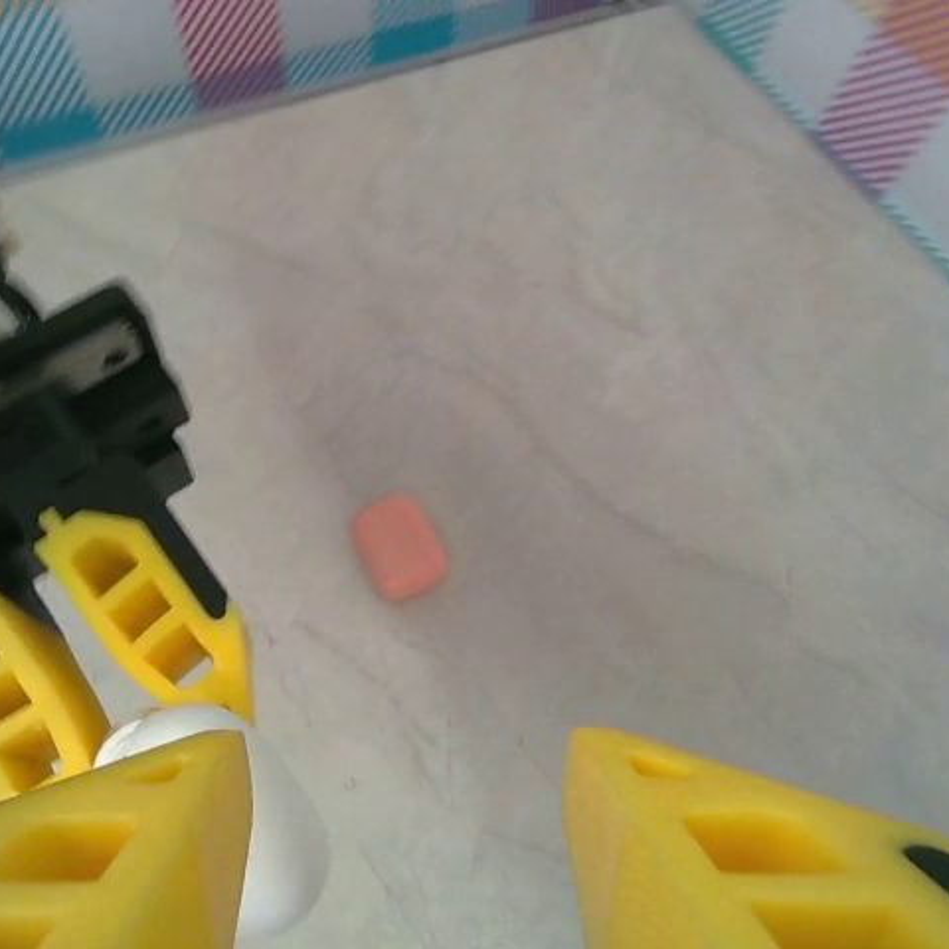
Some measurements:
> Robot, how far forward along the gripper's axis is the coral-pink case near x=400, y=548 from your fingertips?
I'd say 31.4 centimetres.
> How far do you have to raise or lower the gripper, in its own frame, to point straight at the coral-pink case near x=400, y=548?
Move 16.1 centimetres down.
